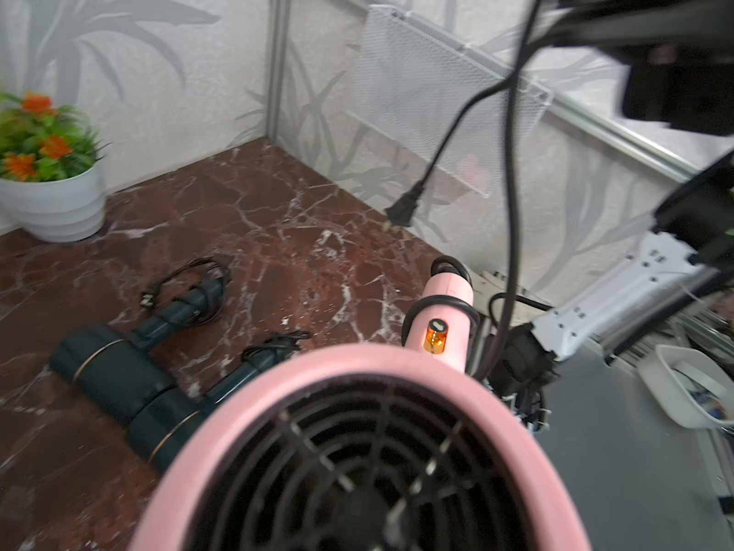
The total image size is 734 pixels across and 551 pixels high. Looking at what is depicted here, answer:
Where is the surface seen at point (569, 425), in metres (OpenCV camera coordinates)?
(0.370, 0.257, 0.558)

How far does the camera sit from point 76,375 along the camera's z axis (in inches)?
13.16

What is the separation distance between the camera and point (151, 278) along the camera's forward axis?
48.9cm

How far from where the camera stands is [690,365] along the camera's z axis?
28.42 inches

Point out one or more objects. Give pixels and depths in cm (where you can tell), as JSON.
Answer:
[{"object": "handle", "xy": [446, 305], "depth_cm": 17.3}, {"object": "plug", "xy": [403, 209]}]

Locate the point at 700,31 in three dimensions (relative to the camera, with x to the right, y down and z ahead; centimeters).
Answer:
(9.5, -6.5, 8.5)

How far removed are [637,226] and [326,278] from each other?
2.054ft

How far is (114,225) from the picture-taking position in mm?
529

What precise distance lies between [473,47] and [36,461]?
32.49 inches

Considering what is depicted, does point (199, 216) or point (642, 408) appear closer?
point (199, 216)

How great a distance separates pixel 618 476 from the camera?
525 mm

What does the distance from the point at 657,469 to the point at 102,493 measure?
33.59 inches

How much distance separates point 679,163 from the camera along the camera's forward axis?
0.517 m

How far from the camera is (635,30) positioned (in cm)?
8.7

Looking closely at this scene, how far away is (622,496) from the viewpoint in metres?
0.504

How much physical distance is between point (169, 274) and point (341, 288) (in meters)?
0.288

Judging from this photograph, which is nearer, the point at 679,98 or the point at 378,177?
the point at 679,98

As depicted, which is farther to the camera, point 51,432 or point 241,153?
point 241,153
